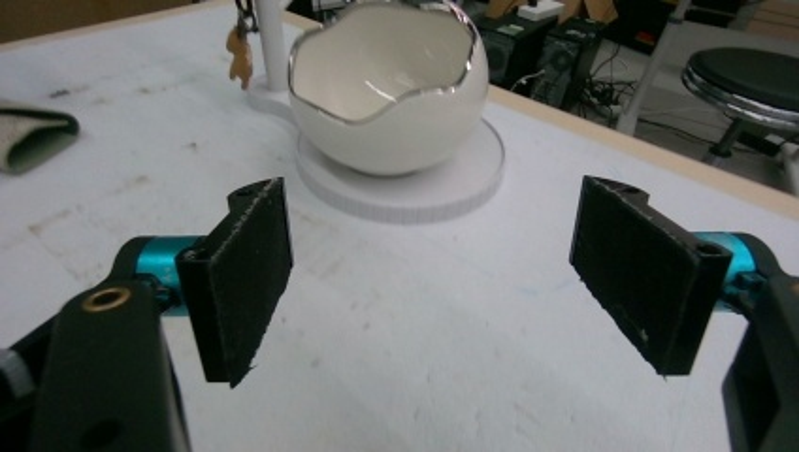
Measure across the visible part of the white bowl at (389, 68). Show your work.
Actual size ≈ 12.8 cm
Edge pixels: (291, 88), (487, 88)
Apparent size = 487 - 291 = 196 px
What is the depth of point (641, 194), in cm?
9.8
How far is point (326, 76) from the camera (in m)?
0.306
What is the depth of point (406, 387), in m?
0.194
